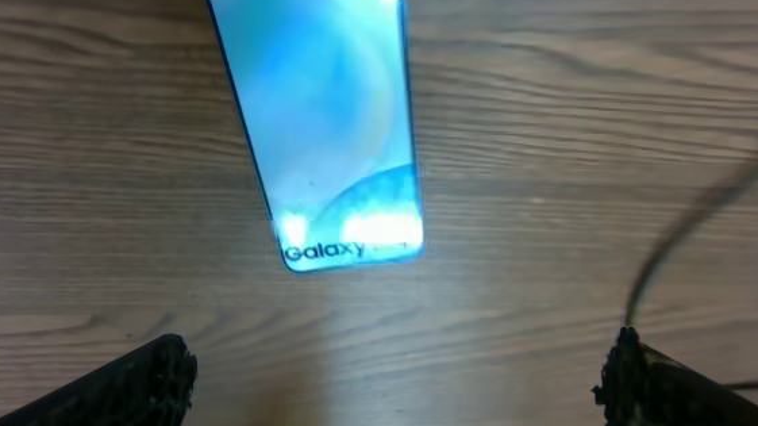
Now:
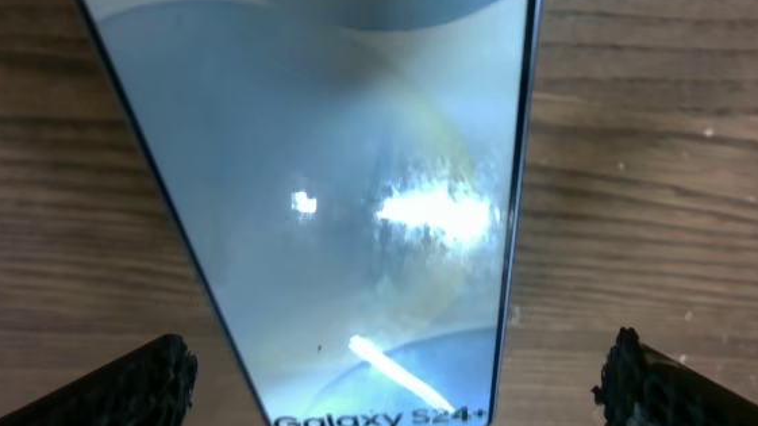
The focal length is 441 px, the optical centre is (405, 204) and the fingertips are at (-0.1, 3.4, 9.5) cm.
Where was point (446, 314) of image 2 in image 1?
[381, 155]
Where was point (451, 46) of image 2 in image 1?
out of view
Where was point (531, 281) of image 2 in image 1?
[430, 140]
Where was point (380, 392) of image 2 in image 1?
[349, 224]
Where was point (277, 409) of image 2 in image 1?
[286, 240]
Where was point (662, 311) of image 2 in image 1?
[514, 162]
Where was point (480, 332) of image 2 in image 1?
[402, 168]
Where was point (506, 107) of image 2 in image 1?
[395, 30]
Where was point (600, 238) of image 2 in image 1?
[462, 109]
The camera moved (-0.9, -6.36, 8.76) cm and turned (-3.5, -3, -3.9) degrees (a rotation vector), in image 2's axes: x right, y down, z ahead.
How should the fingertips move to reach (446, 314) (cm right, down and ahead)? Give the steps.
Same point in image 1: (381, 155)
Lens distortion: small
With the camera's turn undone = (381, 155) rotated by (3.5, 3, 3.9) degrees = (408, 127)
Disparity in y = 127 - 314 = -187 px
Pixels from centre = 127 - 204 = -77 px
Depth = (focal length * move down - pixels from centre * move ahead) / disparity = (441 * (-6.36) - (-77) * 8.76) / (-187) = (-2804.76 - (-674.52)) / (-187) = -2130.24 / (-187) = 11.4 cm
Right of the camera = (x - centre x) * depth / focal length = (446 - 405) * 11.4 / 441 = 1.1 cm
Down from the camera = (y - centre y) * depth / focal length = (314 - 204) * 11.4 / 441 = 2.8 cm
Offset = (right, down, depth) - fingertips = (1.1, 2.8, 11.4) - (-0.1, 3.4, 9.5) = (1.2, -0.6, 1.9) cm
Between the fingers? no
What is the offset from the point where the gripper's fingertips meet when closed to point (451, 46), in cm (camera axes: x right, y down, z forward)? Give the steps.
Same point in image 1: out of view, so can't triangulate
Depth: about 7.6 cm
Right of the camera = (x - centre x) * depth / focal length = (451 - 405) * 7.6 / 441 = 0.8 cm
Down from the camera = (y - centre y) * depth / focal length = (46 - 204) * 7.6 / 441 = -2.7 cm
Offset = (right, down, depth) - fingertips = (0.8, -2.7, 7.6) - (-0.1, 3.4, 9.5) = (0.9, -6.1, -1.9) cm
Between the fingers? no
